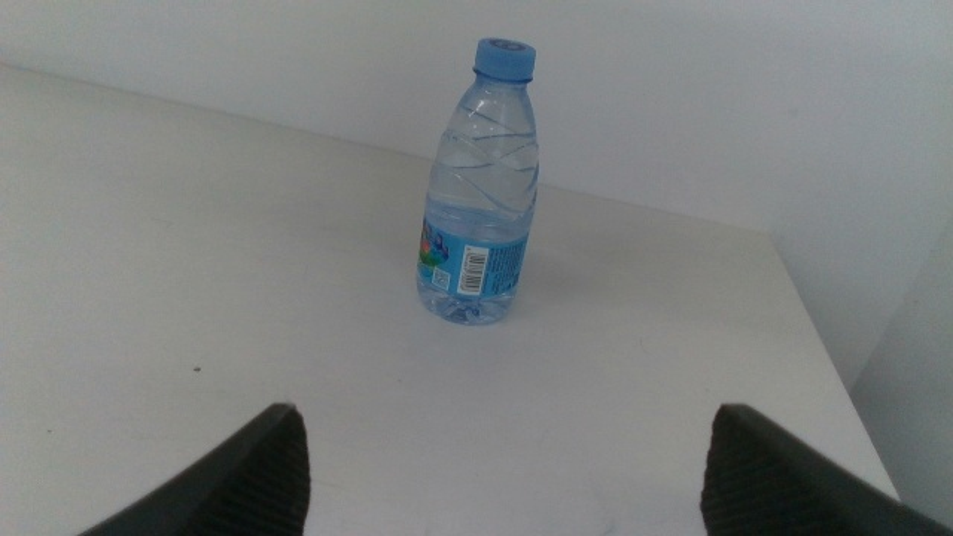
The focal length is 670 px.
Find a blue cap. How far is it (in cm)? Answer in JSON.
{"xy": [504, 57], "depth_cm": 35.0}
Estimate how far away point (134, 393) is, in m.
0.322
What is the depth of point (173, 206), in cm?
48.6
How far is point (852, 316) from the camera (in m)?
0.660
